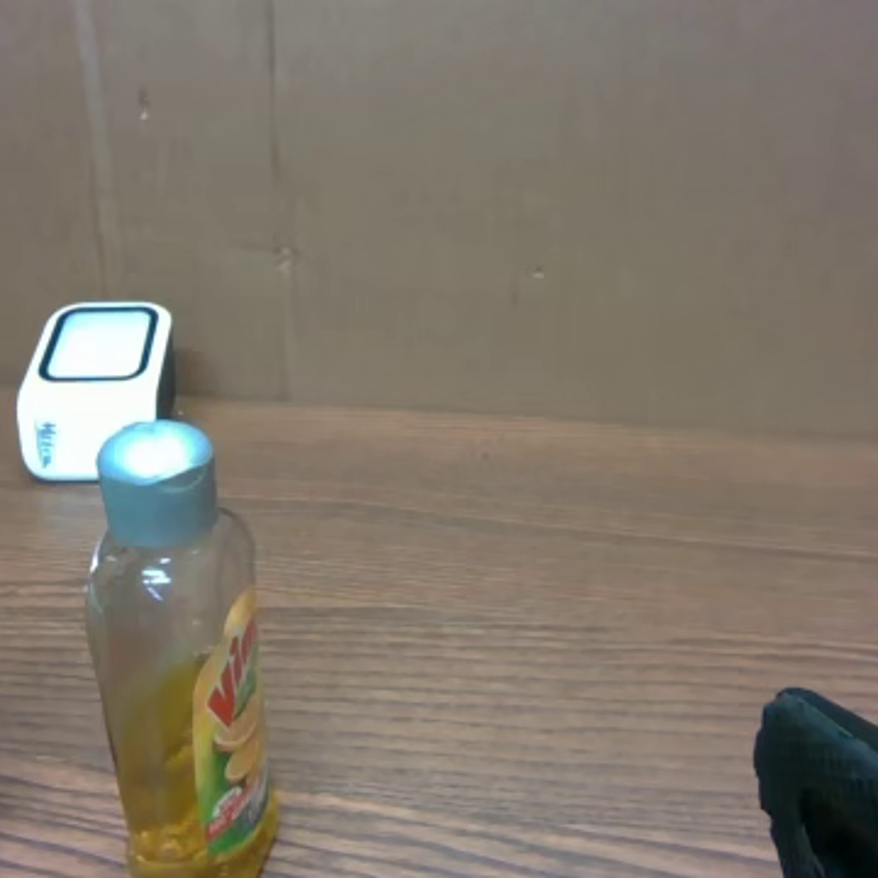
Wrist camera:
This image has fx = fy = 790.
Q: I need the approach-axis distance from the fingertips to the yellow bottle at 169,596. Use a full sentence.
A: The forward distance from the fingertips along the approach axis to the yellow bottle at 169,596 is 10.6 centimeters.
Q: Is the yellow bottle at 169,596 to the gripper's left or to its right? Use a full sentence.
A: From the hand's current position, the yellow bottle at 169,596 is to the left.
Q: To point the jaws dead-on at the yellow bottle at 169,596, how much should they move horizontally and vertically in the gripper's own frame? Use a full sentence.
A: The alignment correction needed for the yellow bottle at 169,596 in the gripper's frame is 5.8 centimeters left and 5.8 centimeters down.
